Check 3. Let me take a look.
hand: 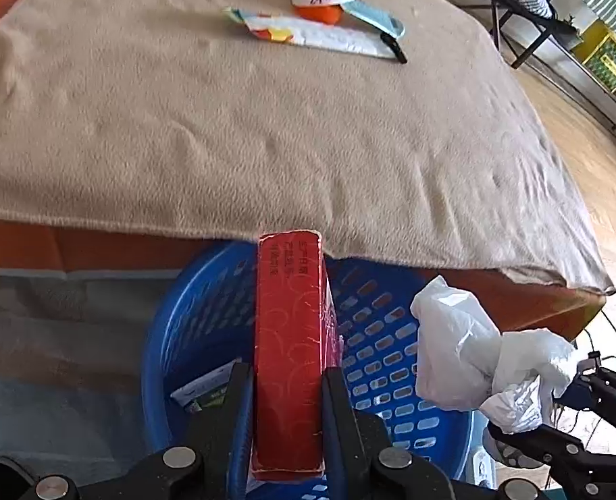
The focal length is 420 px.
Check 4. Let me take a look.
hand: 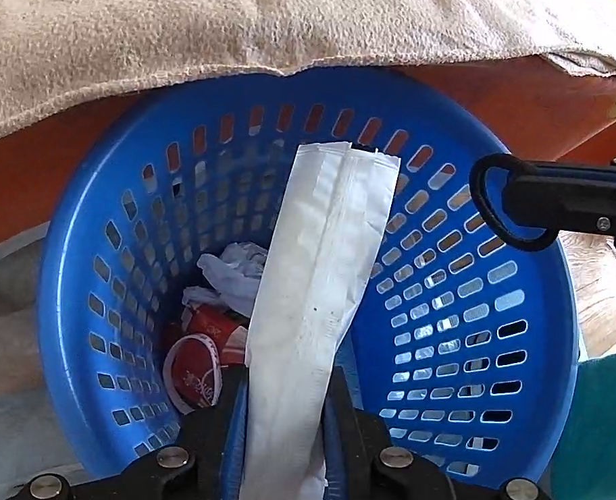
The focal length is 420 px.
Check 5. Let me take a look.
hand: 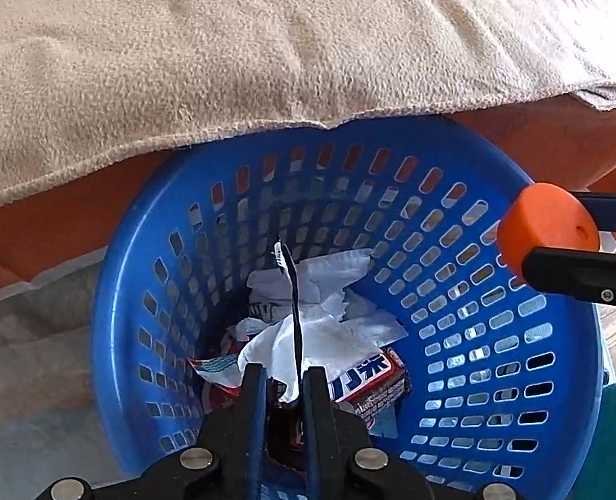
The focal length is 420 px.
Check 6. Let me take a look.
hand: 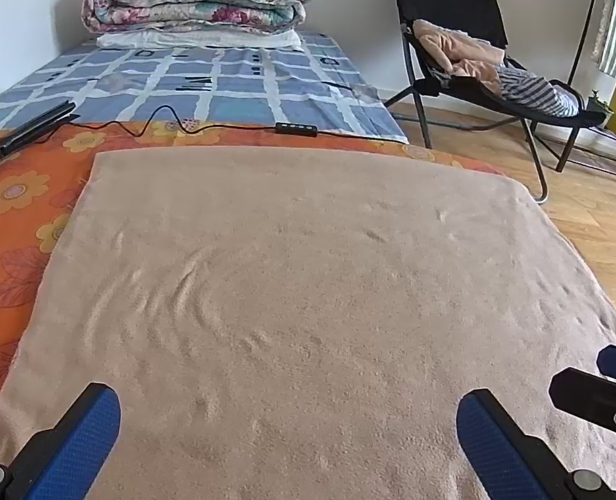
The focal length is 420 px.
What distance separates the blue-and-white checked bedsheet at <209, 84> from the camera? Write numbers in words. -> Eighty-eight centimetres.
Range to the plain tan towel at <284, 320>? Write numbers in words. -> Thirty-four centimetres.
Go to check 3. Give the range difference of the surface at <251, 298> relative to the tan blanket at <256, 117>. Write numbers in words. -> Thirteen centimetres.
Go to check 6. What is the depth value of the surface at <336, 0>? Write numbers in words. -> One hundred fifty-seven centimetres.
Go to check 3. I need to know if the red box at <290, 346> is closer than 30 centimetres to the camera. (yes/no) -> Yes.
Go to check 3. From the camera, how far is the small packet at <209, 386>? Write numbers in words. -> Thirty-seven centimetres.
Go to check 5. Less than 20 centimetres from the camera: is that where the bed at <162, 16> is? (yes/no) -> Yes.
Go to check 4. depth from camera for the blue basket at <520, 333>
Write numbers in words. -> Twenty-one centimetres.
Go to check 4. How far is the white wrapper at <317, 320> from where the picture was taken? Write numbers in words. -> Eleven centimetres.
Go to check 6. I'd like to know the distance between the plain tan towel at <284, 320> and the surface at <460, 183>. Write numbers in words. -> Thirty-nine centimetres.
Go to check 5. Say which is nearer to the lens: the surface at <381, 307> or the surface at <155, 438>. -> The surface at <155, 438>.
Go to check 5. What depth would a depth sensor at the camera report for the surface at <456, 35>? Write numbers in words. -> Seventeen centimetres.
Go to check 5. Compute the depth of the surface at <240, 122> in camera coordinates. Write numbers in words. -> Thirteen centimetres.
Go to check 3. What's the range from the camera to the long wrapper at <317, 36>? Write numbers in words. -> Thirty-two centimetres.
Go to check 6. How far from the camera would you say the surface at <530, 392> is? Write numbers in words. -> Thirty-two centimetres.
